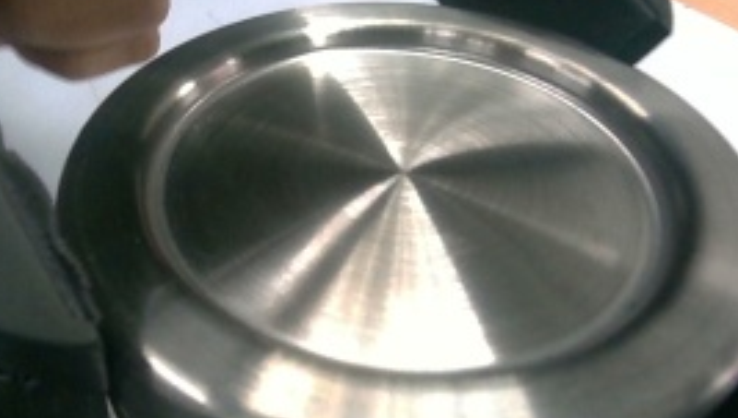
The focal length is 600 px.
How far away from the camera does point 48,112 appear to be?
13.00 inches

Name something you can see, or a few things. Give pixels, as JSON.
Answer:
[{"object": "lid", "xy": [415, 236]}]

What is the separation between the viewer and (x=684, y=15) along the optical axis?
1.457 feet

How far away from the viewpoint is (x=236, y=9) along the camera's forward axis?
42.6 cm

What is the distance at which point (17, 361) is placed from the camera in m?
0.073

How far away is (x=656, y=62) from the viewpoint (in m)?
0.394

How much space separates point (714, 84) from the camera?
38.0 cm

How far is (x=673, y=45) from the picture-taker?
0.411 meters
